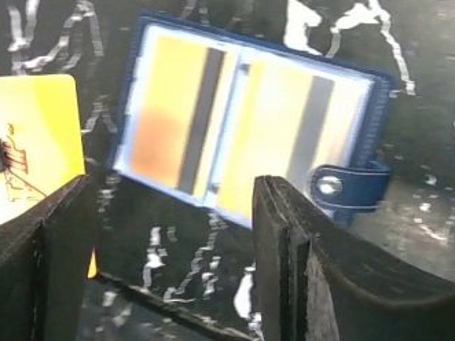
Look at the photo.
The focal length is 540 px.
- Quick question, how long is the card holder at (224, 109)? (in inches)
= 6.3
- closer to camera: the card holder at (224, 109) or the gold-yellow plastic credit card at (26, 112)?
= gold-yellow plastic credit card
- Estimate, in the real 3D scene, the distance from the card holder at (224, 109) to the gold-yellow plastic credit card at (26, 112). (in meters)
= 0.128
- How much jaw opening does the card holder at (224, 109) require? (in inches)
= 3.9
